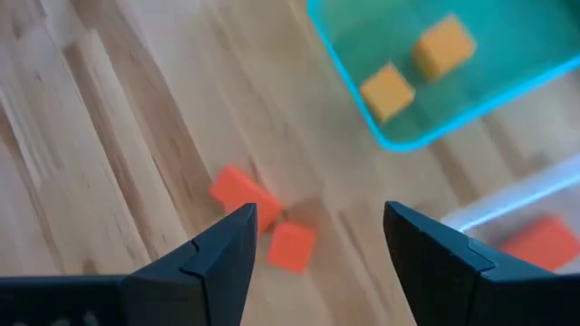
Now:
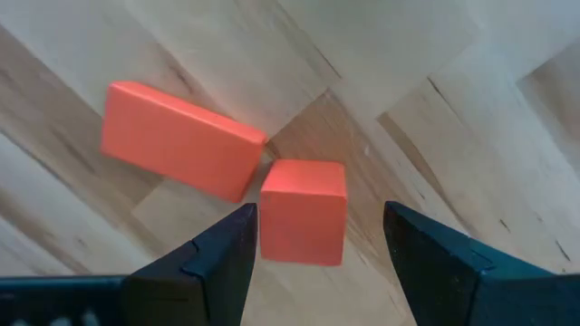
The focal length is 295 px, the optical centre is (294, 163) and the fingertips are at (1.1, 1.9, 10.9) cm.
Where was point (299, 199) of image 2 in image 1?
[291, 235]
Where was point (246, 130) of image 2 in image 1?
[275, 201]
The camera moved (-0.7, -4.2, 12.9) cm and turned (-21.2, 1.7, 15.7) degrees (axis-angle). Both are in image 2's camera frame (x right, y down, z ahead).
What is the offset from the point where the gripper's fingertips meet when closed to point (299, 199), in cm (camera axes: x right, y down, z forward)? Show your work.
In image 1: (291, 235)
Lens distortion: small
Corrected for the turn = (291, 235) rotated by (21.2, -1.7, -15.7) degrees = (287, 125)
Shift in y = 125 - 199 = -74 px
Pixels from centre = 125 - 163 = -38 px
Depth = (focal length × move down - pixels from centre × move ahead) / shift = (295 × (-4.2) - (-38) × 12.9) / (-74) = (-1239 - (-490.2)) / (-74) = -748.8 / (-74) = 10.1 cm
Right of the camera = (x - centre x) × depth / focal length = (299 - 294) × 10.1 / 295 = 0.2 cm
Down from the camera = (y - centre y) × depth / focal length = (199 - 163) × 10.1 / 295 = 1.2 cm
Offset = (right, down, depth) - fingertips = (0.2, 1.2, 10.1) - (1.1, 1.9, 10.9) = (-0.9, -0.7, -0.8) cm
Between the fingers? yes
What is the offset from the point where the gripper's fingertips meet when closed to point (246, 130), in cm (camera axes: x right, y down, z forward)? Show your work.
In image 1: (275, 201)
Lens distortion: small
Corrected for the turn = (275, 201) rotated by (21.2, -1.7, -15.7) degrees = (262, 97)
Shift in y = 97 - 130 = -33 px
Pixels from centre = 97 - 163 = -66 px
Depth = (focal length × move down - pixels from centre × move ahead) / shift = (295 × (-4.2) - (-66) × 12.9) / (-33) = (-1239 - (-851.4)) / (-33) = -387.6 / (-33) = 11.7 cm
Right of the camera = (x - centre x) × depth / focal length = (246 - 294) × 11.7 / 295 = -1.9 cm
Down from the camera = (y - centre y) × depth / focal length = (130 - 163) × 11.7 / 295 = -1.3 cm
Offset = (right, down, depth) - fingertips = (-1.9, -1.3, 11.7) - (1.1, 1.9, 10.9) = (-3.0, -3.2, 0.8) cm
Between the fingers? no
